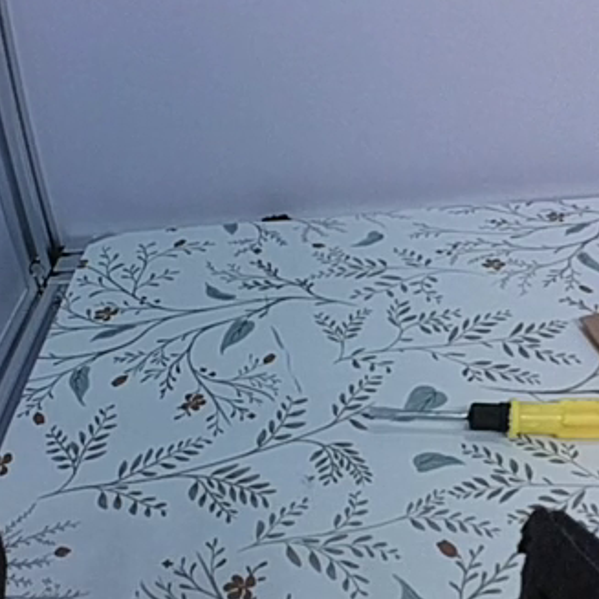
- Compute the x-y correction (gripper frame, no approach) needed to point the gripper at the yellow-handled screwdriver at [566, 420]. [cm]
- It's 14.3 cm to the right and 10.1 cm down in the gripper's frame.
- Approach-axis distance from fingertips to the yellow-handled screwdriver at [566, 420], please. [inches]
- Estimated 5.3 in.
